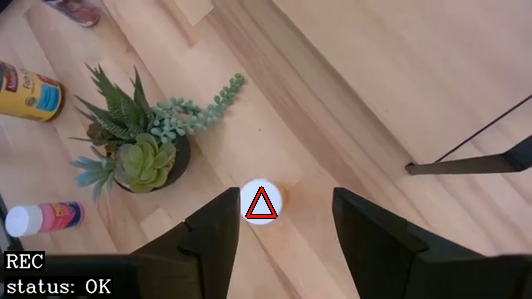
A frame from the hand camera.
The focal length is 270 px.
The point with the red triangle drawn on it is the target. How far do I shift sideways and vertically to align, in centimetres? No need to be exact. left by 1; down by 9
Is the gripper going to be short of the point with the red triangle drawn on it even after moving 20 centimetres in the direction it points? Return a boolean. False
